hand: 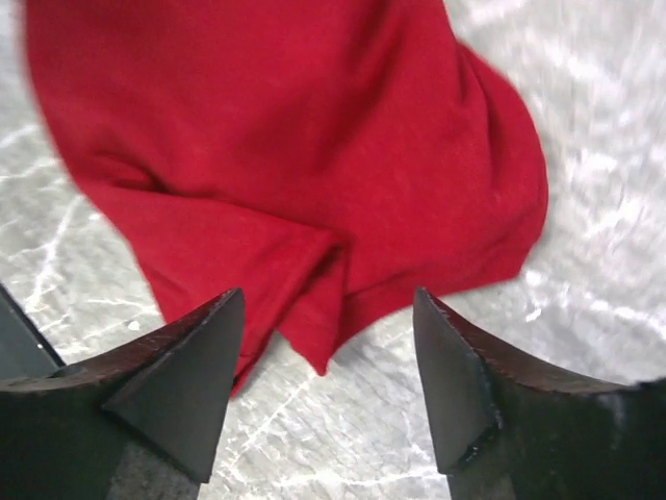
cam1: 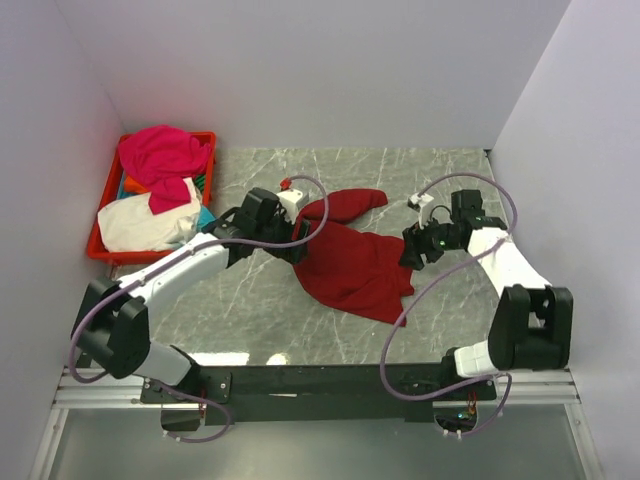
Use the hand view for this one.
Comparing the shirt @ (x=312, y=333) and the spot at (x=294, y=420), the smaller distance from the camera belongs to the shirt @ (x=312, y=333).
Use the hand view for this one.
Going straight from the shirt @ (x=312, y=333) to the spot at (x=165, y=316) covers 10.9 cm.
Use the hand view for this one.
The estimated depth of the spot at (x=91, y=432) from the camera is 6.0 cm.
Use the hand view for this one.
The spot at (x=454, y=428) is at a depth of 9.3 cm.
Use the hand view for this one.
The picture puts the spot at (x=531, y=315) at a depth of 22.0 cm.
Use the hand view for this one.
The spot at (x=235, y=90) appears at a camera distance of 22.2 cm.
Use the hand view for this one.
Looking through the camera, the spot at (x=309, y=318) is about 22.2 cm away.
